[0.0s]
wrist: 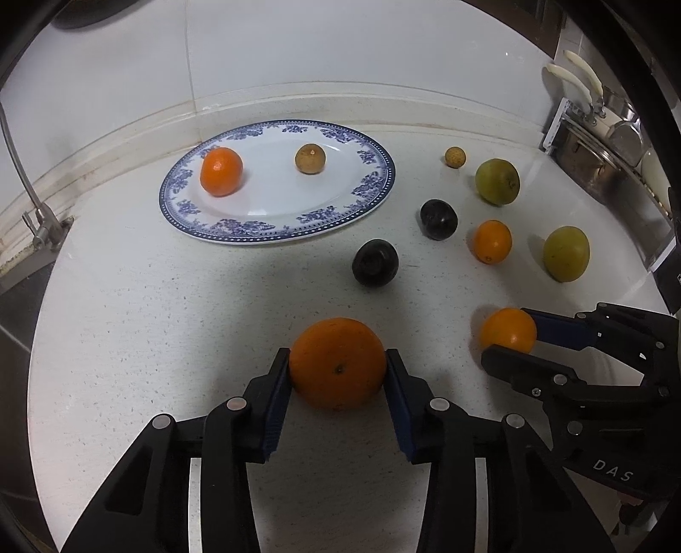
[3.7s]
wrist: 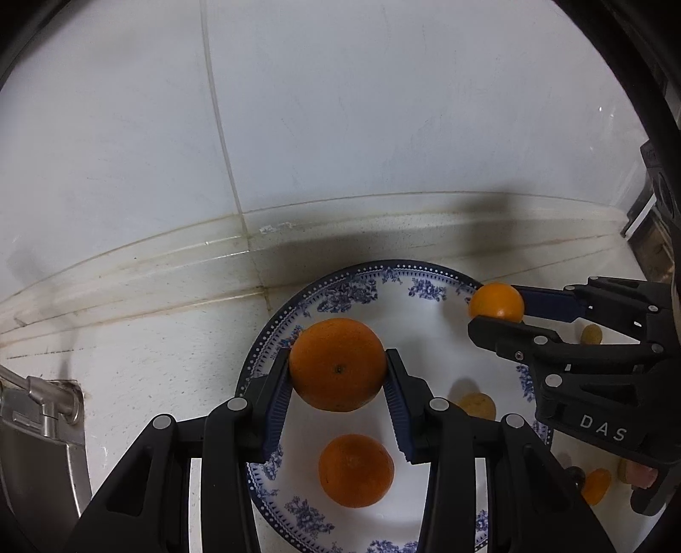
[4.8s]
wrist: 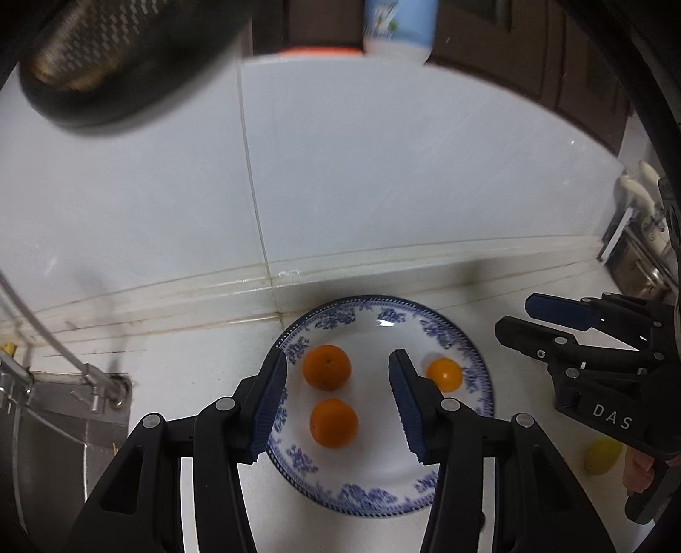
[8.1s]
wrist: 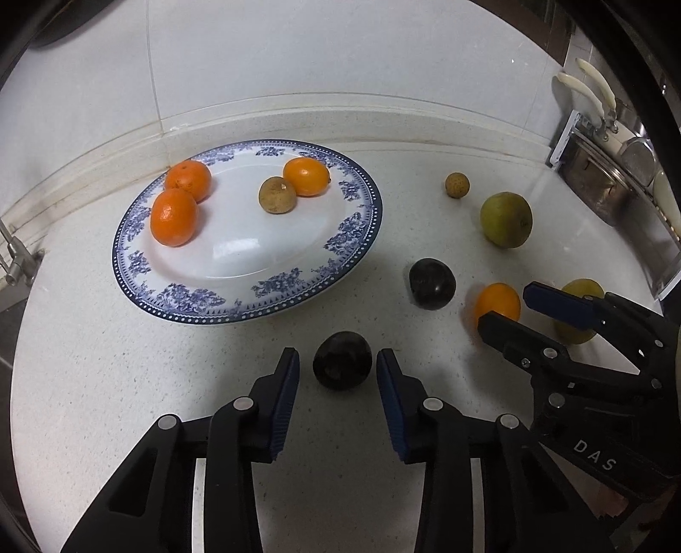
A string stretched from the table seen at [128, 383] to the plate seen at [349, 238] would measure 0.162 m.
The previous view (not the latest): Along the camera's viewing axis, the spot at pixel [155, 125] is 0.125 m out.
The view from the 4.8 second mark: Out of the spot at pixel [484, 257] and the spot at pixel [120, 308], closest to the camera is the spot at pixel [120, 308].
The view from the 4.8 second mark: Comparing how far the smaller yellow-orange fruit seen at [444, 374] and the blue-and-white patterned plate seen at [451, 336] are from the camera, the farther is the blue-and-white patterned plate.
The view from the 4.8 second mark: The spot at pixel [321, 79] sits 0.135 m from the camera.
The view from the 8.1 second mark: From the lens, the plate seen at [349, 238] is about 0.163 m away.
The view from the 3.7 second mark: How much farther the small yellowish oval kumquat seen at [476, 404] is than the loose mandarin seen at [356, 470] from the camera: 0.027 m.
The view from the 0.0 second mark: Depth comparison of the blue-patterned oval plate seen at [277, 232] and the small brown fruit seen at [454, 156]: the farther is the small brown fruit.
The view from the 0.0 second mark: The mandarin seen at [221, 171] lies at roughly 0.171 m from the camera.
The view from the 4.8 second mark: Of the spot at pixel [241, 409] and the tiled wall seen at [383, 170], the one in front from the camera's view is the spot at pixel [241, 409].
